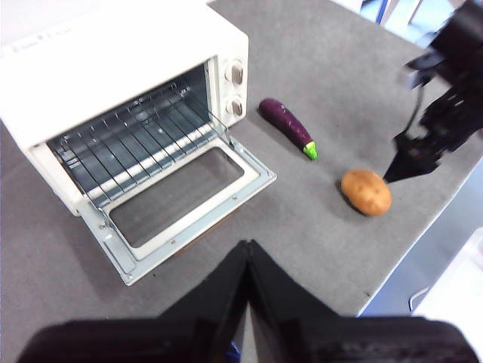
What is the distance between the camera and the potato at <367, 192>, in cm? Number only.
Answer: 57
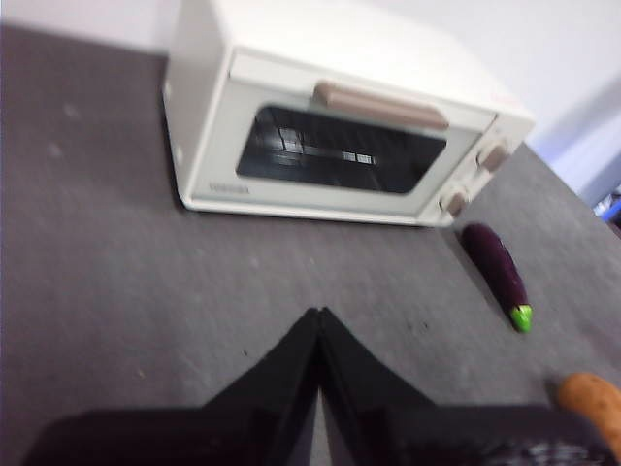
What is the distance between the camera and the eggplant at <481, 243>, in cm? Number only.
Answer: 60
